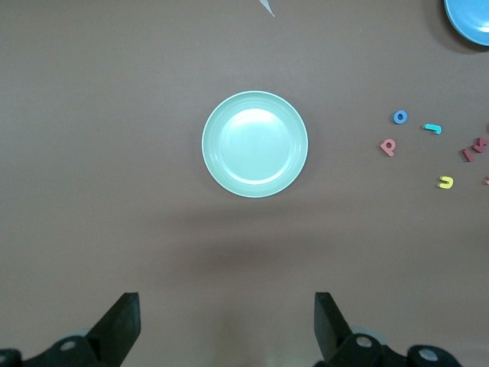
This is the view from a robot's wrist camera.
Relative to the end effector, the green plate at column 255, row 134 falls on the right.
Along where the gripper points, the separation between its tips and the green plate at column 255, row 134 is 41.4 cm.
